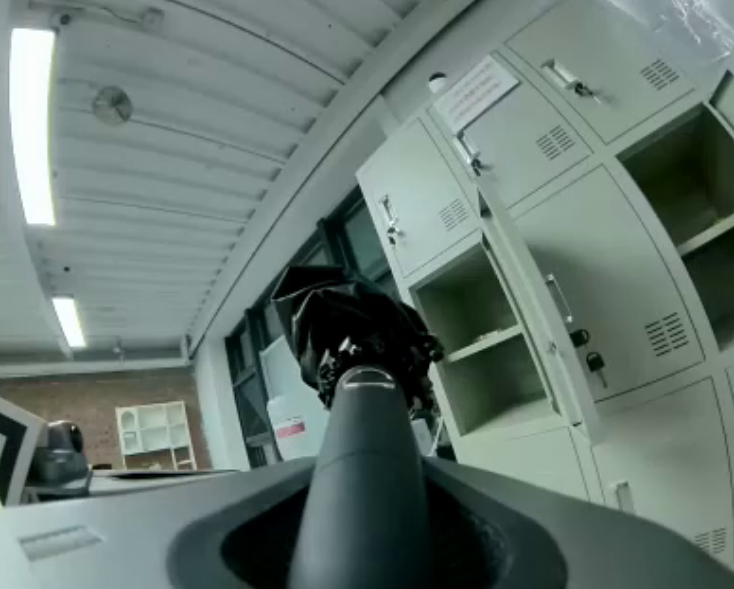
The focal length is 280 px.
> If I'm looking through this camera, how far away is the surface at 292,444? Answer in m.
about 1.59 m
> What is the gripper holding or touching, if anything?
A black umbrella
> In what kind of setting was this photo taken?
It was taken in an indoor room with metal lockers, a ribbed ceiling and a brick wall in the background.
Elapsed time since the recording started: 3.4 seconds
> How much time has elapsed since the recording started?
The elapsed time since the recording started is 3.4 seconds.
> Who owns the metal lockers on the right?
The photo does not show who owns the lockers, so I cannot tell.
